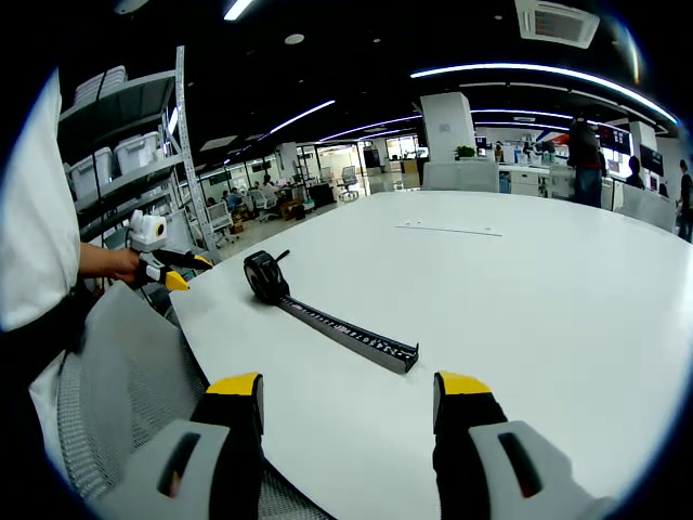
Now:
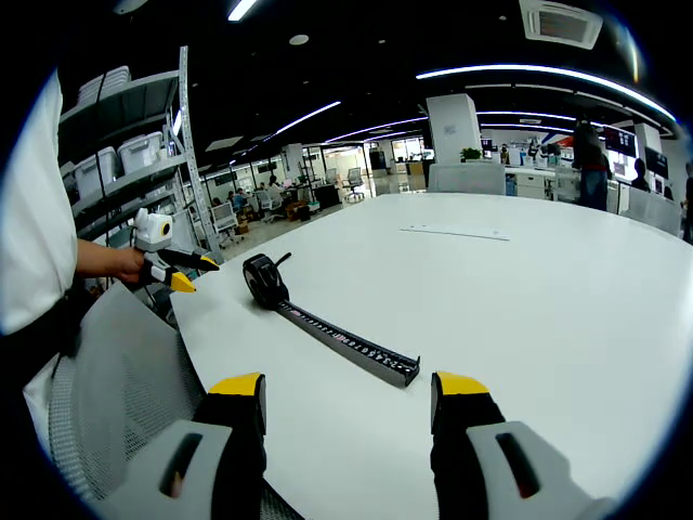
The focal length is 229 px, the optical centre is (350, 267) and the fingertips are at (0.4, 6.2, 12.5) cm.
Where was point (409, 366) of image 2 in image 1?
[409, 353]
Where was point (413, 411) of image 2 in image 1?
[413, 399]
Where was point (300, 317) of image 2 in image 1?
[302, 311]
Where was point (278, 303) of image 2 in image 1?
[280, 298]
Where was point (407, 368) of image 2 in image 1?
[407, 355]
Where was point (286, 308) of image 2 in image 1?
[287, 302]
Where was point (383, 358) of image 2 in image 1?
[384, 346]
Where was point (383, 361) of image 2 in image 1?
[384, 349]
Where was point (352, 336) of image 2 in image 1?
[353, 327]
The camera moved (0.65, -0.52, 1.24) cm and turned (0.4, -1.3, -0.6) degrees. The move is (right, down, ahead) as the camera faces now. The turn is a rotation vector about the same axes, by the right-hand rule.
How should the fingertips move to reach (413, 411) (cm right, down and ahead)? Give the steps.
Match in image 1: (413, 399)
Lens distortion: too large to triangulate
Depth ≈ 16.8 cm
Right of the camera ≈ 5.5 cm
Down from the camera ≈ 12.6 cm
From the fingertips = (right, down, depth) − fingertips = (5.5, 12.6, 16.8) − (0.4, 6.2, 12.5) = (5.1, 6.4, 4.3) cm
Between the fingers? no
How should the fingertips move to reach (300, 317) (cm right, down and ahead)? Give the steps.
Match in image 1: (302, 311)
Lens distortion: small
Corrected for the turn = (302, 311) rotated by (-0.4, 1.3, 0.6) degrees = (307, 312)
Shift in x = 307 − 300 = 7 px, too small to triangulate
Depth ≈ 31.8 cm
Right of the camera ≈ -7.1 cm
Down from the camera ≈ 7.2 cm
From the fingertips = (right, down, depth) − fingertips = (-7.1, 7.2, 31.8) − (0.4, 6.2, 12.5) = (-7.5, 1.0, 19.3) cm
Between the fingers? no
